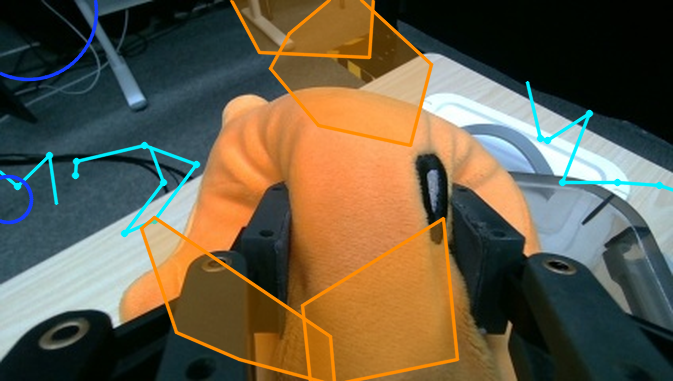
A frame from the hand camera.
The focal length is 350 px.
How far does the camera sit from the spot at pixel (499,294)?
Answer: around 7.5 cm
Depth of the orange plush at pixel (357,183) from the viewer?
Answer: around 8.2 cm
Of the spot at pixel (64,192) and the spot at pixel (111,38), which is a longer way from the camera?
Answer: the spot at pixel (111,38)
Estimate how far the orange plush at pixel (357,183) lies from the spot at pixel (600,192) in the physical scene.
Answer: around 19.9 cm
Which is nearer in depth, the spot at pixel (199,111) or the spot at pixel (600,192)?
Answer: the spot at pixel (600,192)
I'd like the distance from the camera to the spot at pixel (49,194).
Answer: around 120.8 cm
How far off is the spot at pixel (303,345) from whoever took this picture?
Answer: around 7.5 cm
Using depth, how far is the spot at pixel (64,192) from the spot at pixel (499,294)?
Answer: around 151.2 cm
